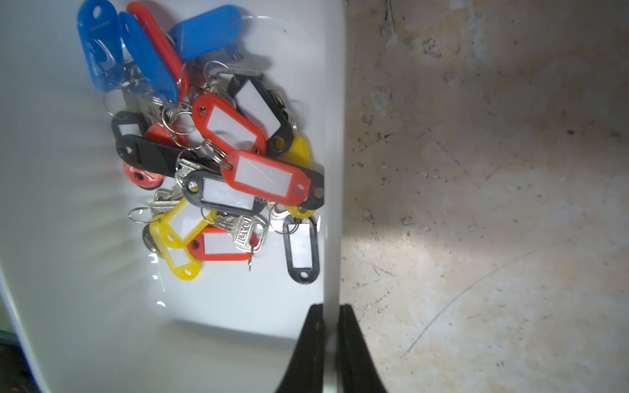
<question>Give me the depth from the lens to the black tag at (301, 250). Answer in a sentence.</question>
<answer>From the lens, the black tag at (301, 250) is about 14.3 cm away.</answer>
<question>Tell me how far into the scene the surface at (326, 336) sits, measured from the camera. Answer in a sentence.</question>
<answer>By my estimate, the surface at (326, 336) is 7.5 cm from the camera.</answer>
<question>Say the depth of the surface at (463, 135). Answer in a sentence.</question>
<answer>In camera coordinates, the surface at (463, 135) has a depth of 11.8 cm.</answer>
